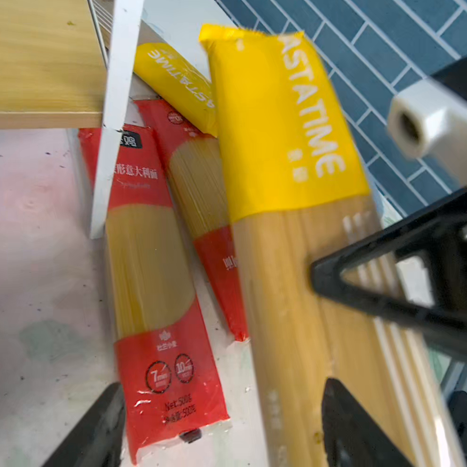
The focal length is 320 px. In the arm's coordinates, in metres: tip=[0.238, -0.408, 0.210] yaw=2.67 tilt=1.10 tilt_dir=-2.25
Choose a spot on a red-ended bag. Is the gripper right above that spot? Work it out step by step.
Red-ended bag: pixel (150, 275)
Where the gripper would land: (131, 412)
Gap right in the picture ≈ -0.003 m
Gap up in the picture ≈ 0.093 m
Picture right, in the arm's axes = (cos(yaw), sin(yaw)) = (cos(2.67), sin(2.67)) = (-0.891, 0.454)
Picture up, in the arm's axes = (-sin(yaw), cos(yaw)) = (-0.454, -0.891)
Move = gap right * picture right + gap up * picture up = -0.003 * (-0.891, 0.454) + 0.093 * (-0.454, -0.891) = (-0.040, -0.084) m
New position = tip + move = (0.238, -0.408) + (-0.040, -0.084) = (0.198, -0.492) m
Distance to move = sqrt((-0.040)^2 + (-0.084)^2) = 0.093 m
Lined up (within 0.02 m)? 0.093 >= 0.02, so no
